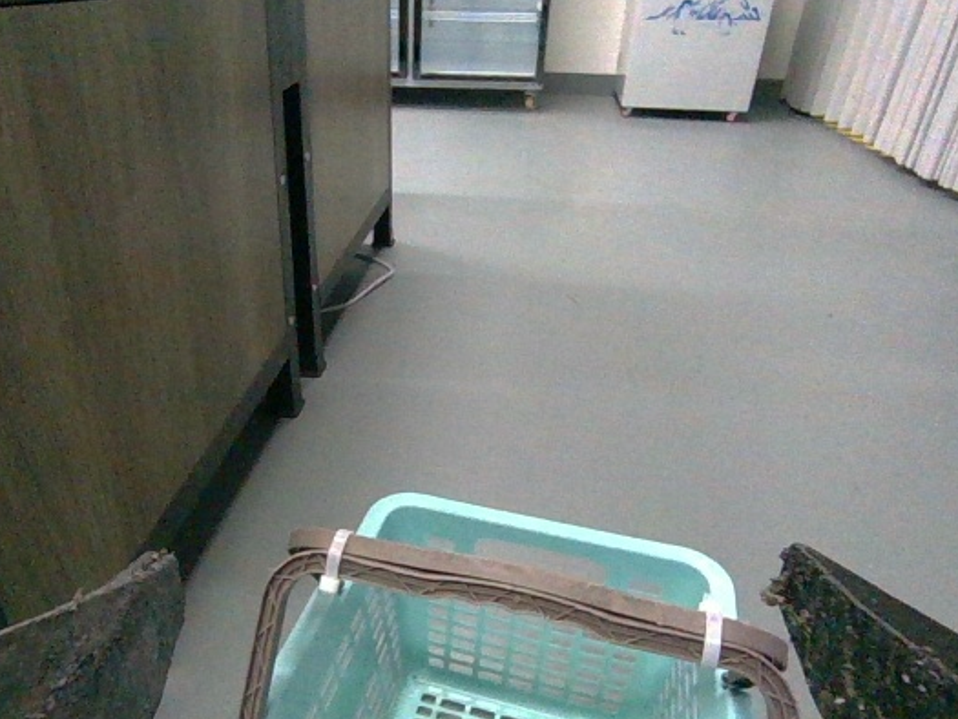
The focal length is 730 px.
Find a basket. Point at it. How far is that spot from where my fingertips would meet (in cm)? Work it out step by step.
Where the fingertips would meet: pixel (463, 570), depth ~ 10.2 cm
Basket: pixel (511, 690), depth ~ 63.3 cm
Ahead = object depth - fingertip depth = 63.3 - 10.2 = 53.1 cm
Right of the fingertips ~ 8.9 cm
Down from the fingertips ~ 21.7 cm
Total distance = sqrt(ahead**2 + right**2 + down**2) = sqrt(53.1**2 + 8.9**2 + 21.7**2) = 58.0 cm
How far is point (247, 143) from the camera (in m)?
0.827
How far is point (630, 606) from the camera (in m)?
0.350
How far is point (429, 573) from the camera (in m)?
0.374
